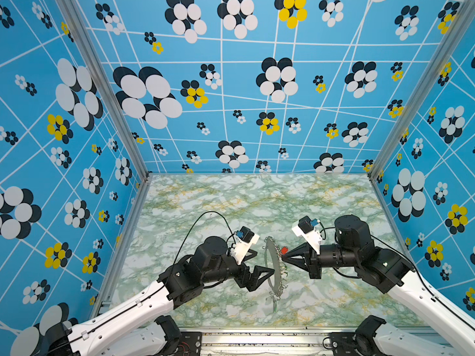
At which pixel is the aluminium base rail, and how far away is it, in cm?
(238, 355), 73.4 cm
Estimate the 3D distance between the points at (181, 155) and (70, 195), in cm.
52.8
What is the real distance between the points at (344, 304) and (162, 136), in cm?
100.3
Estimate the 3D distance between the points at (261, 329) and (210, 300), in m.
0.196
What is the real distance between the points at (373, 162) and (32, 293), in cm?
140.0
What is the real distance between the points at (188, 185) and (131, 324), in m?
0.783
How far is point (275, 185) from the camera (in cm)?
118.1
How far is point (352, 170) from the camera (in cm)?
124.1
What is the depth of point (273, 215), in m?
1.067
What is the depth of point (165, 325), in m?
0.659
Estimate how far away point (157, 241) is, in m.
0.988
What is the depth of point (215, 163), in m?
1.223
